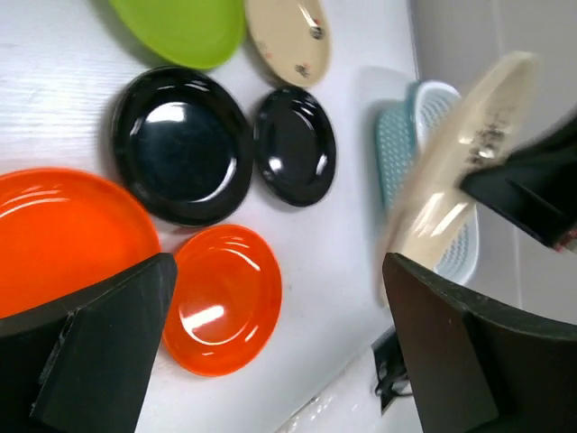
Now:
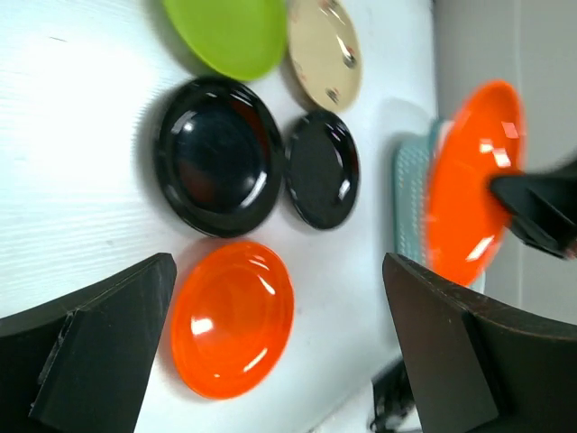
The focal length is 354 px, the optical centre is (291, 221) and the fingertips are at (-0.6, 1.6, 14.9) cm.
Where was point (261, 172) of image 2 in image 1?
[230, 158]
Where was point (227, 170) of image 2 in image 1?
[194, 161]
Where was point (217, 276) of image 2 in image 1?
[198, 260]
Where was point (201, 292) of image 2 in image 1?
[183, 277]
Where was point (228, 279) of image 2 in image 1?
[210, 261]
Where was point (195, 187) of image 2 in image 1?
[162, 181]
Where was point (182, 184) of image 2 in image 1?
[148, 180]
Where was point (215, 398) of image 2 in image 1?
[209, 375]
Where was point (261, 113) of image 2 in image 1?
[223, 99]
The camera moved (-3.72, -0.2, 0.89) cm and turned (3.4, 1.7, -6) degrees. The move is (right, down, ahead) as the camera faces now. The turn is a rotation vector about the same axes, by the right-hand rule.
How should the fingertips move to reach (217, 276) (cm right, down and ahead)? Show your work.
In image 1: (198, 260)
Lens distortion: small
Corrected for the turn = (198, 260) rotated by (-3.4, -1.7, 6) degrees = (181, 271)
Disparity in x = 181 - 217 = -36 px
Pixels from centre = 181 - 291 = -110 px
Depth = (focal length × move right - pixels from centre × move ahead) / disparity = (354 × (-3.72) - (-110) × 0.89) / (-36) = (-1316.88 - (-97.9)) / (-36) = -1218.98 / (-36) = 33.9 cm
Right of the camera = (x - centre x) × depth / focal length = (217 - 291) × 33.9 / 354 = -7.1 cm
Down from the camera = (y - centre y) × depth / focal length = (276 - 221) × 33.9 / 354 = 5.3 cm
From the fingertips = (right, down, depth) - fingertips = (-7.1, 5.3, 33.9) - (-0.6, 1.6, 14.9) = (-6.5, 3.7, 19.0) cm
If I closed now, would that point be between the fingertips? no
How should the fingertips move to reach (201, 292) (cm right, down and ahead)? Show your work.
In image 1: (183, 277)
Lens distortion: small
Corrected for the turn = (183, 277) rotated by (-3.4, -1.7, 6) degrees = (164, 287)
Disparity in x = 164 - 201 = -37 px
Pixels from centre = 164 - 291 = -127 px
Depth = (focal length × move right - pixels from centre × move ahead) / disparity = (354 × (-3.72) - (-127) × 0.89) / (-37) = (-1316.88 - (-113.03)) / (-37) = -1203.85 / (-37) = 32.5 cm
Right of the camera = (x - centre x) × depth / focal length = (201 - 291) × 32.5 / 354 = -8.3 cm
Down from the camera = (y - centre y) × depth / focal length = (292 - 221) × 32.5 / 354 = 6.5 cm
From the fingertips = (right, down, depth) - fingertips = (-8.3, 6.5, 32.5) - (-0.6, 1.6, 14.9) = (-7.7, 4.9, 17.6) cm
If I closed now, would that point be between the fingertips? no
